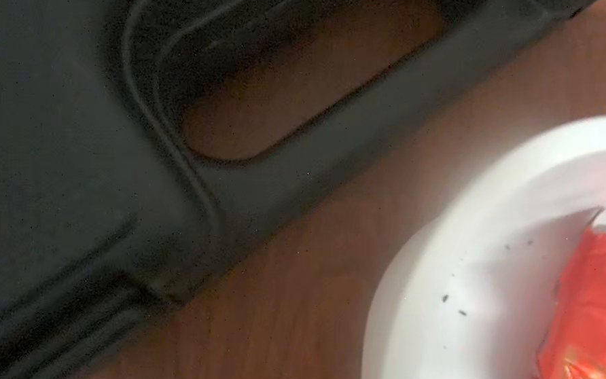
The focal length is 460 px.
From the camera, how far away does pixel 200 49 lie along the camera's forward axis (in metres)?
0.111

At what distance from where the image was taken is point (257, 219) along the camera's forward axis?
0.096m

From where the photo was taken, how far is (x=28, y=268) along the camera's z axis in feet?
0.254

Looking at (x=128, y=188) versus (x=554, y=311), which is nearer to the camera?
(x=128, y=188)

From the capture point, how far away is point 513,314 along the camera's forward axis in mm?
135

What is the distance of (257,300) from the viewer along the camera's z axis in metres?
0.140

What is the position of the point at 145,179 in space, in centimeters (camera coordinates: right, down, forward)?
(-2.5, -0.1, 8.2)

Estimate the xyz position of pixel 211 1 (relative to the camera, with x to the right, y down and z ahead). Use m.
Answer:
(-0.016, -0.033, 0.097)

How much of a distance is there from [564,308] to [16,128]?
5.21 inches

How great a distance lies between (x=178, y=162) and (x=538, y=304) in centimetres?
11.6

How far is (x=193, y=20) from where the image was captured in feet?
0.323

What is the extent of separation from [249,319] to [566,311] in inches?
3.70

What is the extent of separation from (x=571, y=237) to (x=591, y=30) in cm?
7.7

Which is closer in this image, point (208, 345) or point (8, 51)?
point (8, 51)

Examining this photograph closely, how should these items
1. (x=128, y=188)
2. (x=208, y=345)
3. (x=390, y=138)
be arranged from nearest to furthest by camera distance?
(x=128, y=188), (x=390, y=138), (x=208, y=345)

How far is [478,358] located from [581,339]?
31 mm

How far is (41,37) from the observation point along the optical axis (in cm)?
8.3

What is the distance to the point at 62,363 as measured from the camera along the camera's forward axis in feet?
0.270

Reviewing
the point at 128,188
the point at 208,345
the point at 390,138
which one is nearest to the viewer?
the point at 128,188

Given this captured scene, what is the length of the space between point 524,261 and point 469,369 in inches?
1.49

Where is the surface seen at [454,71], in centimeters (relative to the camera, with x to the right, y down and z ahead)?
(3.6, -2.6, 10.6)

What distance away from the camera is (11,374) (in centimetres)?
8.0

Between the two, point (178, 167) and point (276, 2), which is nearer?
point (178, 167)
